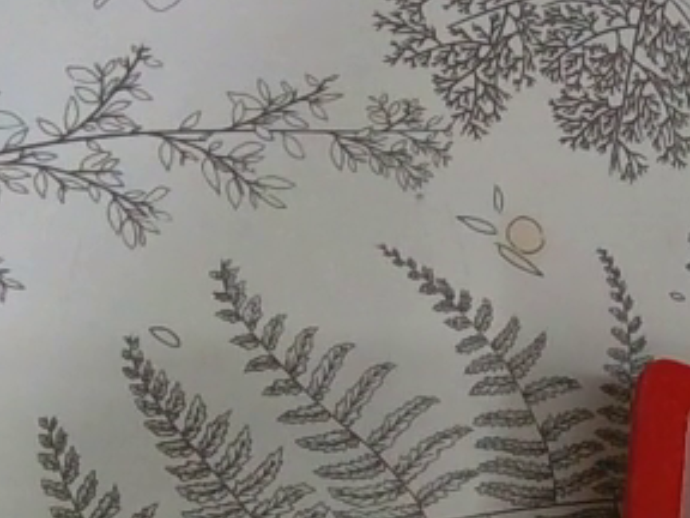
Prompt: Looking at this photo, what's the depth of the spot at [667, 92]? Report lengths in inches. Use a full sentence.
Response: The distance between the lens and the spot at [667, 92] is 7.5 inches.

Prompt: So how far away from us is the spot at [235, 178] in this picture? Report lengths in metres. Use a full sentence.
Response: Seen from the camera, the spot at [235, 178] lies at a depth of 0.168 metres.

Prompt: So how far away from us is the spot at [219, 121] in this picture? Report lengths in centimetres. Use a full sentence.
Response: The range from the camera to the spot at [219, 121] is 17.0 centimetres.

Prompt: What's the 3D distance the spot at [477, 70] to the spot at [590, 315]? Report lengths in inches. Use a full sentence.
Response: distance from the spot at [477, 70] to the spot at [590, 315] is roughly 2.0 inches

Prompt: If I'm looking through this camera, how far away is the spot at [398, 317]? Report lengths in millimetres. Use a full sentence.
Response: The spot at [398, 317] appears at a camera distance of 167 millimetres.

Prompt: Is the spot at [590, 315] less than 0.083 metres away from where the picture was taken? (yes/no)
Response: no

